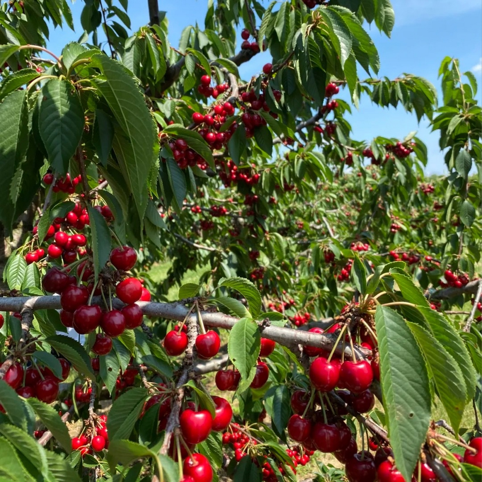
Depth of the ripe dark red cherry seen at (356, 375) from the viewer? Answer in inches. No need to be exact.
13 in
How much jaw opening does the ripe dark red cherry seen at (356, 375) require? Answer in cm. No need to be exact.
2 cm
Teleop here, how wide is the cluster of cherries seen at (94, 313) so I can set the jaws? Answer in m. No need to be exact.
0.08 m
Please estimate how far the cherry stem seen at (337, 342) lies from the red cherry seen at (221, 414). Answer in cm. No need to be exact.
9 cm
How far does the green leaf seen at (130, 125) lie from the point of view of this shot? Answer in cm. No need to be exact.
33 cm
